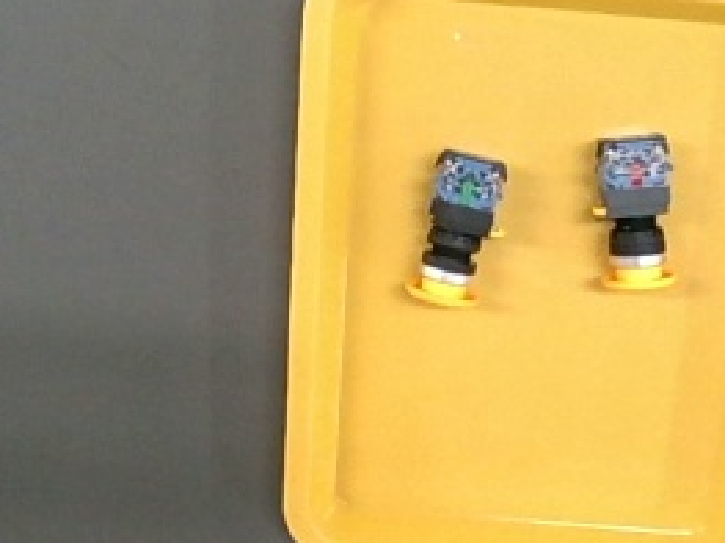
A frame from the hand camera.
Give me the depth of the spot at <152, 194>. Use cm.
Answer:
59.2 cm
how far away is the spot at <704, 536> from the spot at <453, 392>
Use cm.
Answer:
16.7 cm
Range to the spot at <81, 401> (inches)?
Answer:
24.5 in
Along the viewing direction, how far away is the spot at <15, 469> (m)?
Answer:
0.635 m
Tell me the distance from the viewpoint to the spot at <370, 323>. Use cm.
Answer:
59.1 cm
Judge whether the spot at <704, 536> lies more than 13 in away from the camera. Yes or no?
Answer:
yes
